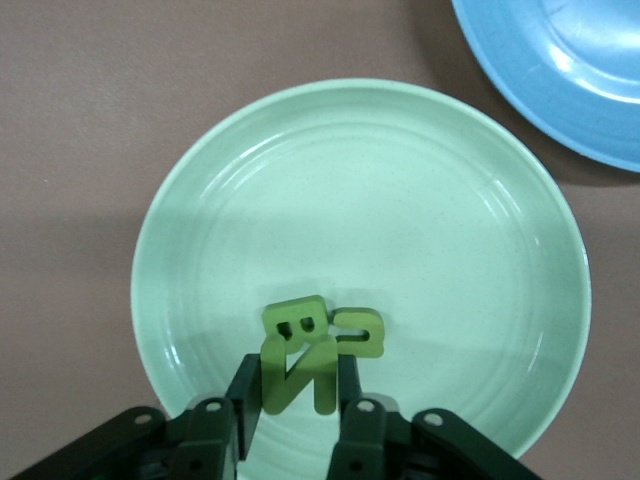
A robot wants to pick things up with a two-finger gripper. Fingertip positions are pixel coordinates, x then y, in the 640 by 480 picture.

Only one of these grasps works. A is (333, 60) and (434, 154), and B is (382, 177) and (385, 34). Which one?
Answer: B

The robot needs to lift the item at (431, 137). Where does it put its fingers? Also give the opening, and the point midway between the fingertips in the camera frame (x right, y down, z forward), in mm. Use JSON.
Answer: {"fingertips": [[369, 150], [379, 61]], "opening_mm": 37, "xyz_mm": [22, -59, 166]}

